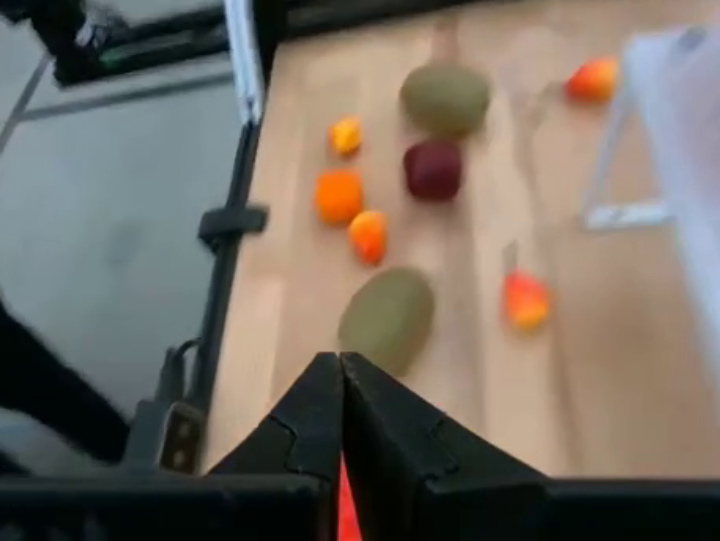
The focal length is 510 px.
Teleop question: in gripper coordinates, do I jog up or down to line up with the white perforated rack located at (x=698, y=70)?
Up

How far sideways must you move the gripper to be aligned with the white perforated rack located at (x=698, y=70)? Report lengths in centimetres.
Right: 15.8cm

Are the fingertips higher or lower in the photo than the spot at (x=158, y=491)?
Higher

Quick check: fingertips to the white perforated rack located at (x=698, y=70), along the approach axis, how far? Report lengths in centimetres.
13.1cm

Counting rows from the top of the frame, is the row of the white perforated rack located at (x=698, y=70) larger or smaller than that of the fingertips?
Smaller

